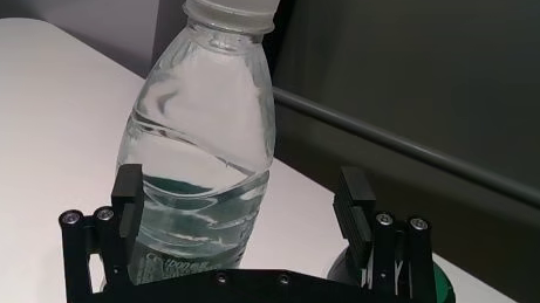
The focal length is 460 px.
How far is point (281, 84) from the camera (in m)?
0.880
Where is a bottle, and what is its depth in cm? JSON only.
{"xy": [200, 125], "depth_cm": 14.7}
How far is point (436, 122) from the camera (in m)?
0.739
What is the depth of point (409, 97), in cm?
74.9
